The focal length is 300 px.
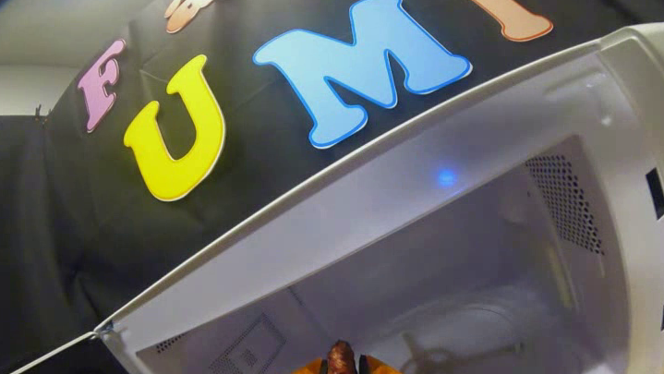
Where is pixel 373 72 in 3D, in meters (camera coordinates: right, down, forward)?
(0.069, -0.236, 0.500)

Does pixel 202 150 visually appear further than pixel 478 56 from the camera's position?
Yes

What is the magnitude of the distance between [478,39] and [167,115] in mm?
668

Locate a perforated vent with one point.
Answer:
[564,203]

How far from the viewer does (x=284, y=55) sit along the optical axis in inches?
21.47

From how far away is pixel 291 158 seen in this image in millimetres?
524

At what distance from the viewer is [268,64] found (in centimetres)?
55.3

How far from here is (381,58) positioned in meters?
0.499

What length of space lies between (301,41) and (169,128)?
352 mm

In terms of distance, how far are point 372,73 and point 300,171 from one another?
23.6 cm

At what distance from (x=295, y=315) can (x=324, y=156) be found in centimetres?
29.5

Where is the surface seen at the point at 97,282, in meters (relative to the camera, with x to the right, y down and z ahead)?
(-0.685, 0.269, 0.638)

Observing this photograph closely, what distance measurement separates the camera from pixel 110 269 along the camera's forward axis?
62.6 cm

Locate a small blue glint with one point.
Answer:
[446,177]

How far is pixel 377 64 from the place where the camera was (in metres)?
0.500

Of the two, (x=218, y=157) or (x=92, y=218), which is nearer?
(x=218, y=157)

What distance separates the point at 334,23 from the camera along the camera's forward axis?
0.529 meters

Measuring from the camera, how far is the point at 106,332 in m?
0.134

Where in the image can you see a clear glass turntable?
(483, 346)

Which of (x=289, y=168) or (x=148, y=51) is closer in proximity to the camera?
(x=289, y=168)
